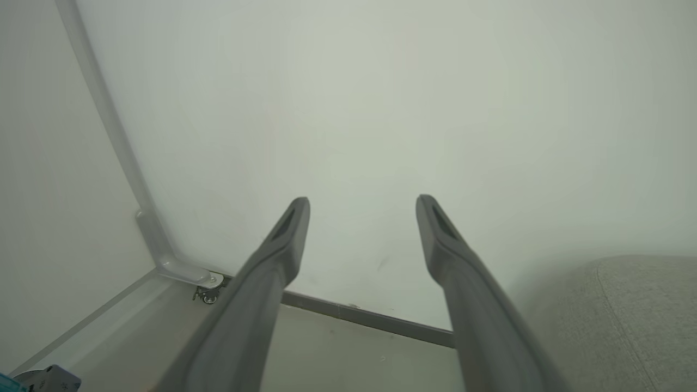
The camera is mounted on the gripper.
**Question:** What is the distance between the camera and pixel (336, 66) in centimeters?
**Answer:** 38.3 cm.

**Question:** Distance from camera: which is greater, the seat at (642, 316) or pixel (482, 212)?
**Answer:** Pixel (482, 212).

**Question:** I want to know how far pixel (491, 129) is from the camera. In centimeters, please.
**Answer:** 34.9 cm.

**Question:** Tell me the distance between the camera and pixel (441, 325). In centimeters, please.
**Answer:** 54.9 cm.

**Question:** Report the depth value at pixel (399, 36). In centimeters, please.
**Answer:** 33.8 cm.

